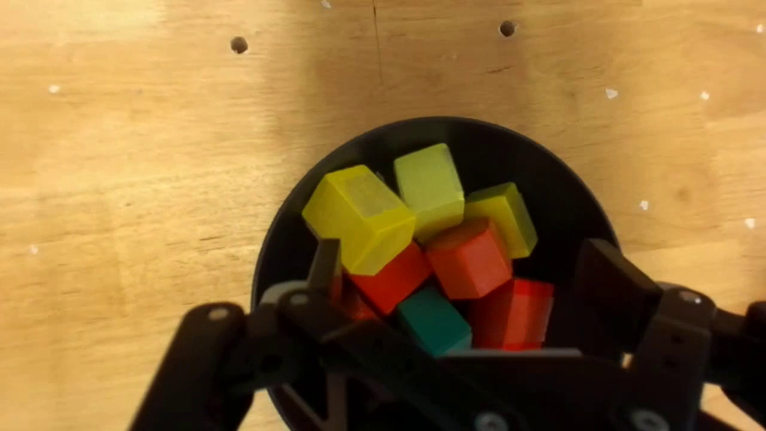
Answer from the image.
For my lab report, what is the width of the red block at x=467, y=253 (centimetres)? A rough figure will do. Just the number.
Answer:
4
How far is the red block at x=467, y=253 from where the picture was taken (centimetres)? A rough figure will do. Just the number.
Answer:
20
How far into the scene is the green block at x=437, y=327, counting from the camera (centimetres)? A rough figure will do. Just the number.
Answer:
22
